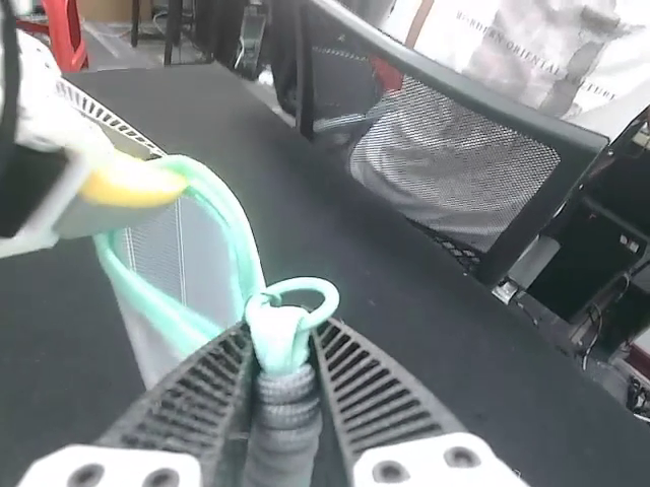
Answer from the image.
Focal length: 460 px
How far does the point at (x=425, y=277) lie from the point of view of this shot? Its depth is about 50.6 cm.
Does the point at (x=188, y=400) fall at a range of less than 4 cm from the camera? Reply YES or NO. NO
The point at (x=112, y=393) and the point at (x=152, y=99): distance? Around 40.8 cm, point to point.
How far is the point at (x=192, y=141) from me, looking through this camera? 56.4 cm, roughly.
